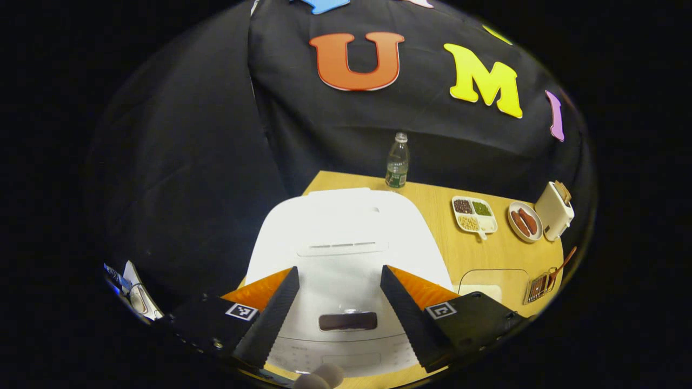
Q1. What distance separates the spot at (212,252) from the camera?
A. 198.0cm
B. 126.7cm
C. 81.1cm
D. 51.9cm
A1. D.

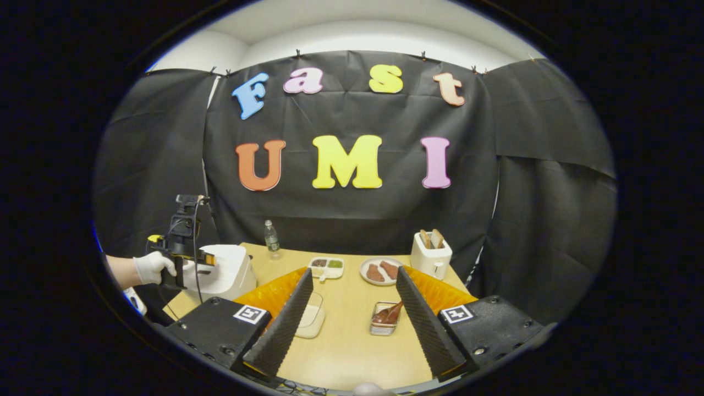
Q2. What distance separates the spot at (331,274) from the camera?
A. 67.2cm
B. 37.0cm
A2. A.

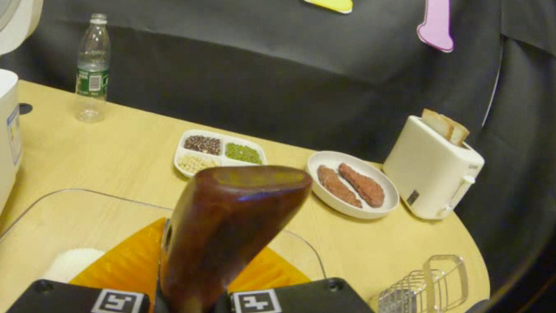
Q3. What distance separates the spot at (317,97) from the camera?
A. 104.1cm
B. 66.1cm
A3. B.

